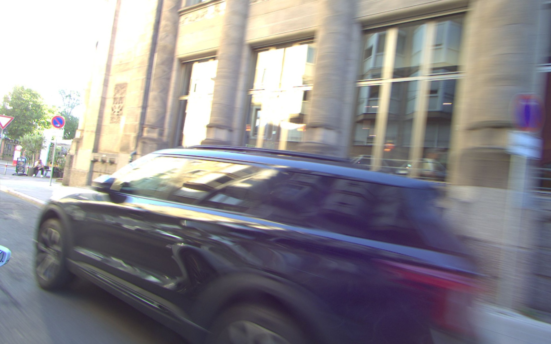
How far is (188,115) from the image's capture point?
1012 centimetres

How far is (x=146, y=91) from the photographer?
10.2 metres

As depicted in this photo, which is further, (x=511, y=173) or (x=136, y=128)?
(x=136, y=128)

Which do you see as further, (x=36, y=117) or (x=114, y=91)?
(x=36, y=117)

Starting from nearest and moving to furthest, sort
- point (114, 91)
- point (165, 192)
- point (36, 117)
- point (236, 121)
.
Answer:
point (165, 192)
point (236, 121)
point (114, 91)
point (36, 117)

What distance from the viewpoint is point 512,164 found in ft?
14.7

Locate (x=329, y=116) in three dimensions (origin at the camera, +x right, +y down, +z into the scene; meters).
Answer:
(1.22, -1.39, 6.49)

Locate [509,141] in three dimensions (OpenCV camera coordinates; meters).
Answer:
(3.81, -0.60, 4.63)

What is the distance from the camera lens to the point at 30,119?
35.6 meters

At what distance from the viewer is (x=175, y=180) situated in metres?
2.43

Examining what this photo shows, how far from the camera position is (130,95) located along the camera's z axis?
418 inches

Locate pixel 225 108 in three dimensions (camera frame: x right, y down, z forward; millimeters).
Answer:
(-1507, -2013, 8352)

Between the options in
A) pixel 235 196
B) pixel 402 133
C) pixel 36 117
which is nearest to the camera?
pixel 235 196

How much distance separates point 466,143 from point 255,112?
874 centimetres

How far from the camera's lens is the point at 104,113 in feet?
39.0

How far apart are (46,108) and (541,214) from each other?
48.4 metres

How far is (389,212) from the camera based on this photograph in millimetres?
1620

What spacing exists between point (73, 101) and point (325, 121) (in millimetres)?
63441

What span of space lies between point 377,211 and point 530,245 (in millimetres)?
4238

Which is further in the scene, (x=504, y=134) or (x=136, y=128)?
(x=136, y=128)

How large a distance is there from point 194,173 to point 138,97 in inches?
368

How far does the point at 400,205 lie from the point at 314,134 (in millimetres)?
5075

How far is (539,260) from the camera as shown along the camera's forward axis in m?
4.59
